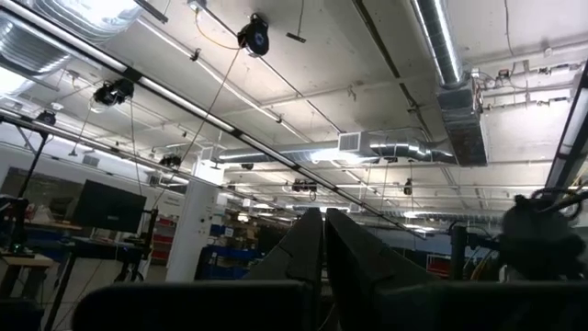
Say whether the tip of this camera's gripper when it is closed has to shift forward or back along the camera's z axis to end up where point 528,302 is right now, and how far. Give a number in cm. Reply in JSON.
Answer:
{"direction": "back", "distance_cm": 7.6}

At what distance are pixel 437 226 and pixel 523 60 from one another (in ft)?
11.870

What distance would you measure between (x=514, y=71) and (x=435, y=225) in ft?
11.525

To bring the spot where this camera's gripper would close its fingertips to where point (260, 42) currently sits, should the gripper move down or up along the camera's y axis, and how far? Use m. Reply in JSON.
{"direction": "up", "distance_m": 1.018}

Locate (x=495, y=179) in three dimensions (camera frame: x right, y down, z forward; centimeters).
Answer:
(278.7, 15.8, 413.0)

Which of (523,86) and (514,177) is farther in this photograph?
(514,177)

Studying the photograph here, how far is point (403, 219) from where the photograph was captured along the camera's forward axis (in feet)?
17.605

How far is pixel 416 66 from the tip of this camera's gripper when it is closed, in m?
2.767

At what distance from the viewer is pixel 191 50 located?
9.260 feet

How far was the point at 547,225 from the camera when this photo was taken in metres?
0.320

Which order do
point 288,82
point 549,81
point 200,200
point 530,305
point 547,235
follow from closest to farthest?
point 530,305
point 547,235
point 549,81
point 288,82
point 200,200

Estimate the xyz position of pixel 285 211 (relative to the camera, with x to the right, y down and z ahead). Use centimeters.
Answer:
(-20.9, 77.9, 546.1)

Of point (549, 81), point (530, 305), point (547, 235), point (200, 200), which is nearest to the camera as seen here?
point (530, 305)

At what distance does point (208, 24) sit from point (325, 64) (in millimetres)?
1067

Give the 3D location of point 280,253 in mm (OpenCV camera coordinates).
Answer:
(-4, 19, 68)

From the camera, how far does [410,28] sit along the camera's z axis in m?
2.150

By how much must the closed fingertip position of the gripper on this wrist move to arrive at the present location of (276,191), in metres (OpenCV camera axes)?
(-0.386, 0.405, 5.333)

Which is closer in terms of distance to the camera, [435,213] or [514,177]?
[514,177]

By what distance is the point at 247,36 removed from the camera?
2315 millimetres

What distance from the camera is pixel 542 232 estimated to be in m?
0.319

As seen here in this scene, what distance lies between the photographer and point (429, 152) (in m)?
3.209

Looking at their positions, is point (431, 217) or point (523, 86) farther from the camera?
point (431, 217)

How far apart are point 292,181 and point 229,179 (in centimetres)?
116.8

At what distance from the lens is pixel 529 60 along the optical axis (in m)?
2.213

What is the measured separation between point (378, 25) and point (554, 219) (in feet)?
7.226

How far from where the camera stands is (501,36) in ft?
6.830

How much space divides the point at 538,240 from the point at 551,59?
2.604m
